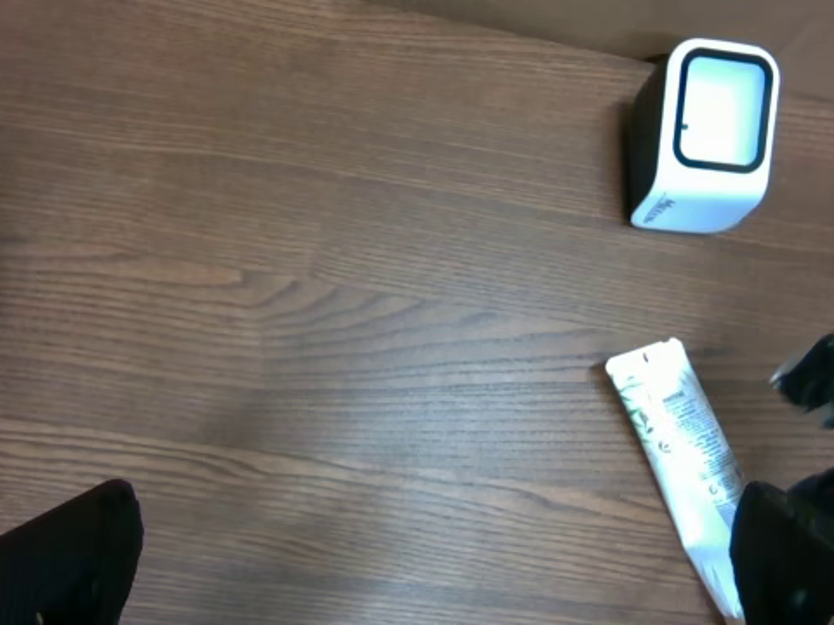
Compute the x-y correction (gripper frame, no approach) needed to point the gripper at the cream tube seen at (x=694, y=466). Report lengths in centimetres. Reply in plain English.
To center the cream tube seen at (x=694, y=466) on the tool axis, the gripper moves 19.2cm to the right and 20.6cm down.
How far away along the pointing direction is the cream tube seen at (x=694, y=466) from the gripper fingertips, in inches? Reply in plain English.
The cream tube seen at (x=694, y=466) lies ahead of the gripper tips, along the gripper axis, by 9.7in.
